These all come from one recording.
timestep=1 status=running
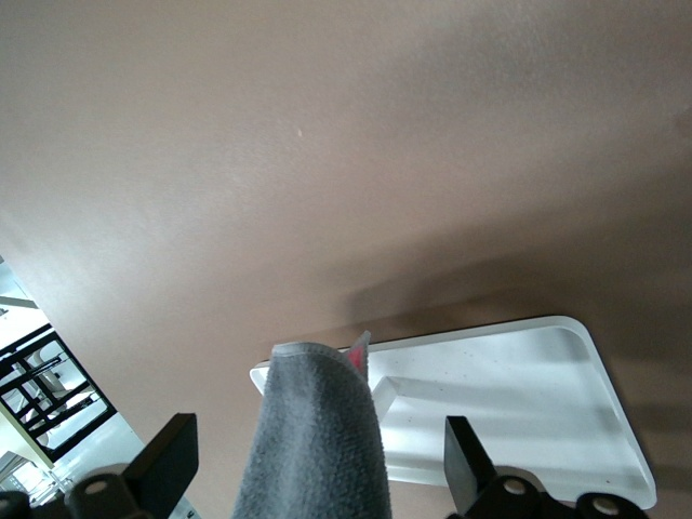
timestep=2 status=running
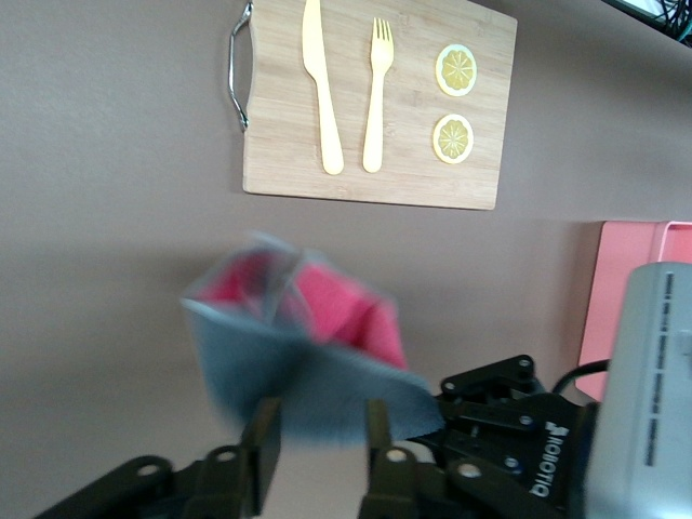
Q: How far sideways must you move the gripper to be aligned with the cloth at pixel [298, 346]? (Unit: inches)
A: Left 0.4 inches
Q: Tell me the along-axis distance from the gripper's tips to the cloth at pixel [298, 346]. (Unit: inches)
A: 0.4 inches
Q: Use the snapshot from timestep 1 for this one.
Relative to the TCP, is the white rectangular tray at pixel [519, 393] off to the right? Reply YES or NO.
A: YES
